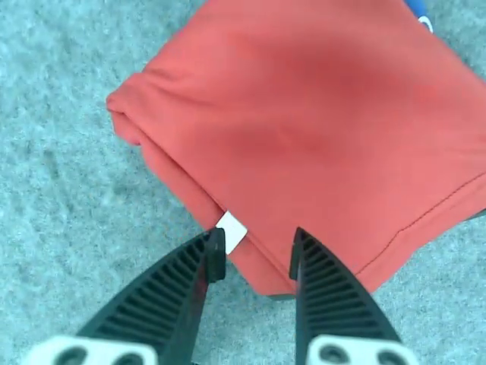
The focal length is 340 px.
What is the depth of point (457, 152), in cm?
17.0
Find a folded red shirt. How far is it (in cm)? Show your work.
Location: (304, 129)
Edges: (206, 229), (429, 31)
Apparent span = sqrt((429 - 206)^2 + (229 - 31)^2) = 298 px
True span: about 14.1 cm
Depth = focal length * true span / apparent span = 340 * 14.1 / 298 = 16.1 cm
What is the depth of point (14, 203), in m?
0.222
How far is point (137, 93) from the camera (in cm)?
14.3
